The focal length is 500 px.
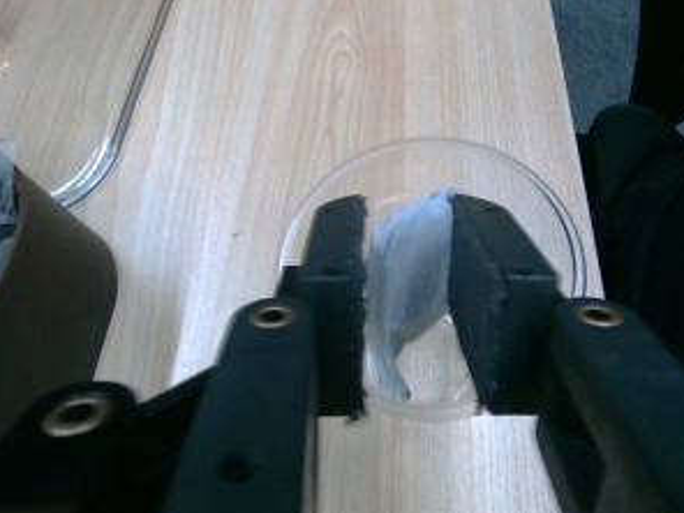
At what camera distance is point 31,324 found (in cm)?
17.8

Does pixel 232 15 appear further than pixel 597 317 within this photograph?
Yes

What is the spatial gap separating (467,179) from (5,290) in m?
0.185

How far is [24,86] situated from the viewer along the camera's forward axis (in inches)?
11.69

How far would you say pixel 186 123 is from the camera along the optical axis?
10.62 inches

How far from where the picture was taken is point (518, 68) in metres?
0.255

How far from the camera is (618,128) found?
30.0cm

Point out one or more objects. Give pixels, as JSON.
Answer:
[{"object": "clear dish", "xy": [532, 195]}, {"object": "pale tea bag", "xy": [405, 287]}]

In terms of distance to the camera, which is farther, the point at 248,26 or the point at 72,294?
the point at 248,26

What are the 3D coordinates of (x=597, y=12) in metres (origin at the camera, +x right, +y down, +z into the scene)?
(0.553, -0.529, 1.042)

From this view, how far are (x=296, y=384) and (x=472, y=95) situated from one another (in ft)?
0.735

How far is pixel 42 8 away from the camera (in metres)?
0.326

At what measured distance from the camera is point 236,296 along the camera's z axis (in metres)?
0.222

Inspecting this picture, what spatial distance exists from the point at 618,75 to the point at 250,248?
101.5 cm

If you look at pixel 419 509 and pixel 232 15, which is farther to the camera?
pixel 232 15

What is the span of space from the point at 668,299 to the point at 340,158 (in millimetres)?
164

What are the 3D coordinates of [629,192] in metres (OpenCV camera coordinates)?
(0.163, -0.036, 0.273)

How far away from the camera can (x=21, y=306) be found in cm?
17.3
